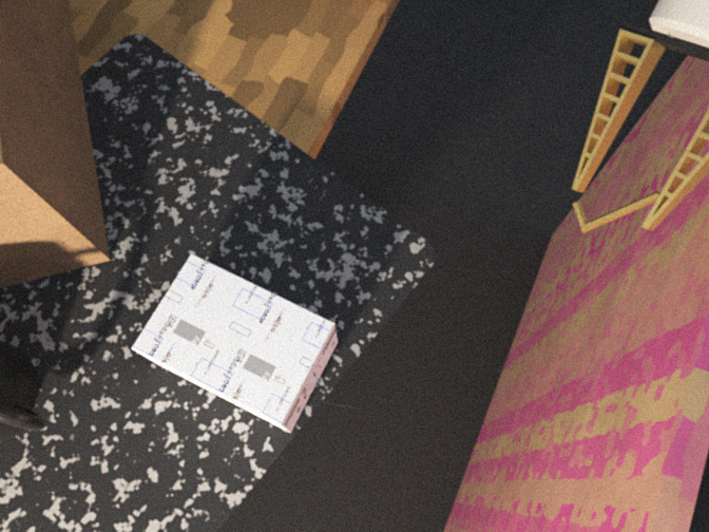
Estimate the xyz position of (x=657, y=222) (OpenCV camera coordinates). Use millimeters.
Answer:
(208, -30, 419)

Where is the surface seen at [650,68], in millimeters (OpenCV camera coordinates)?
(208, -139, 430)

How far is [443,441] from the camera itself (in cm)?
110.8

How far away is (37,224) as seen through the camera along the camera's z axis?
0.458m

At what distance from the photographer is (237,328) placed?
45.5 centimetres

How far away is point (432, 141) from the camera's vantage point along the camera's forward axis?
1.312 meters

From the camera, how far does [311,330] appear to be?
1.488 feet

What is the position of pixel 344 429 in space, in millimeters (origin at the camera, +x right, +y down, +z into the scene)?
(-17, 292, 1118)

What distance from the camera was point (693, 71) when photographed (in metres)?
0.659

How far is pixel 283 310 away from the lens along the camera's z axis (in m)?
0.459

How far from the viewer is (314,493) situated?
1083 mm

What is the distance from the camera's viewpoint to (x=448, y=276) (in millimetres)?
1212
